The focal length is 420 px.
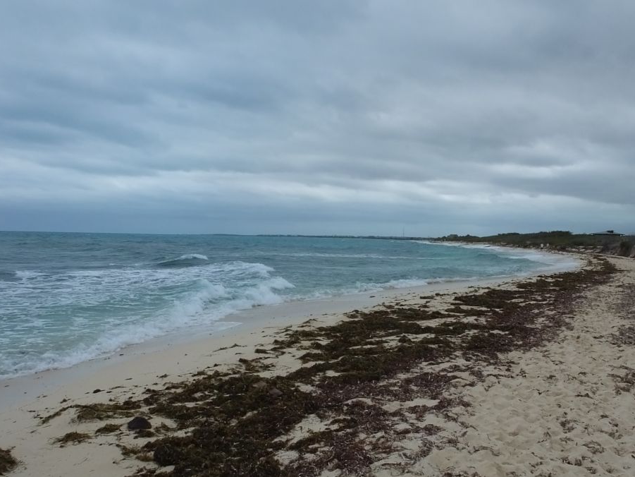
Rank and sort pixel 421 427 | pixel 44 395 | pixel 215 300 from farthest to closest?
pixel 215 300, pixel 44 395, pixel 421 427

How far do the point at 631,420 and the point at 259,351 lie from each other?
583 cm

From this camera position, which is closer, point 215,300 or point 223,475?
point 223,475

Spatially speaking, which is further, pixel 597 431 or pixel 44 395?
pixel 44 395

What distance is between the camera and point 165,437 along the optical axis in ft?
15.0

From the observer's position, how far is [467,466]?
369 centimetres

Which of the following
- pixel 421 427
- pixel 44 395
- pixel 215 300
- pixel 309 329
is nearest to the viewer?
pixel 421 427

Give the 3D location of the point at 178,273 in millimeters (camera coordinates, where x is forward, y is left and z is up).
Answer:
(22719, 7165, -1836)

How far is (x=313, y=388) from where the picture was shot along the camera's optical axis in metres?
5.96

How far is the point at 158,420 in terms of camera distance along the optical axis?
511cm

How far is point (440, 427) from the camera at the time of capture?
14.7 ft

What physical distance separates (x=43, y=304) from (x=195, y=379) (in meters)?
8.82

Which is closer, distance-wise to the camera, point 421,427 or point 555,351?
point 421,427

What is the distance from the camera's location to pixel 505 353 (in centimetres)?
739

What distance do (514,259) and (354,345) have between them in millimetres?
37959

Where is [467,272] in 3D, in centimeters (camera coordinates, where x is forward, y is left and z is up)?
(2628, -957, -215)

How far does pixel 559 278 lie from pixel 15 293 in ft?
73.0

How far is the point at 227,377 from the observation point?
6486 millimetres

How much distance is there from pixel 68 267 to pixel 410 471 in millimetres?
25626

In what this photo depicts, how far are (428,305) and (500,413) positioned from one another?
8.22 metres

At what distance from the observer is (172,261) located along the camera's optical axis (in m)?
30.3

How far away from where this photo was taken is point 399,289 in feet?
59.5

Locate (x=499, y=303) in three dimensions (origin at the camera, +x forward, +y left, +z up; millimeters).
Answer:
(12996, -5760, -2070)
